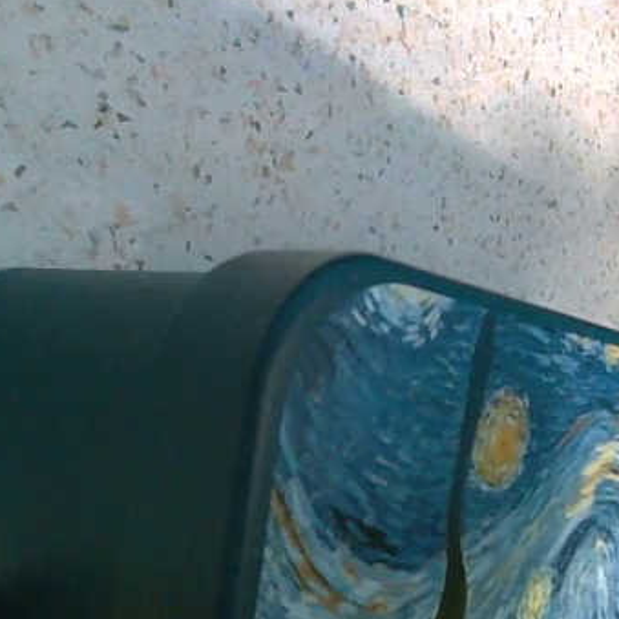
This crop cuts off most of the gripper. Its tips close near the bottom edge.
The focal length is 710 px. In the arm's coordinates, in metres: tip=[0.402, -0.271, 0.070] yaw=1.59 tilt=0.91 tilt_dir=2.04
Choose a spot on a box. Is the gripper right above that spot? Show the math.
Box: at (482, 523)
Going straight down, the gripper lands at: (308, 618)
Offset right in the image: about 0.009 m
Offset up in the image: about 0.015 m
Image right, in the arm's axes = (cos(yaw), sin(yaw)) = (cos(1.59), sin(1.59)) = (-0.019, 1.000)
Image up, in the arm's axes = (-sin(yaw), cos(yaw)) = (-1.000, -0.019)
Move = offset right * image right + offset up * image up = 0.009 * (-0.019, 1.000) + 0.015 * (-1.000, -0.019) = (-0.015, 0.009) m
Goal = tip + move = (0.402, -0.271) + (-0.015, 0.009) = (0.387, -0.262) m
Distance to move = sqrt((-0.015)^2 + 0.009^2) = 0.017 m
Lined up (within 0.02 m)? 0.017 < 0.02, so yes
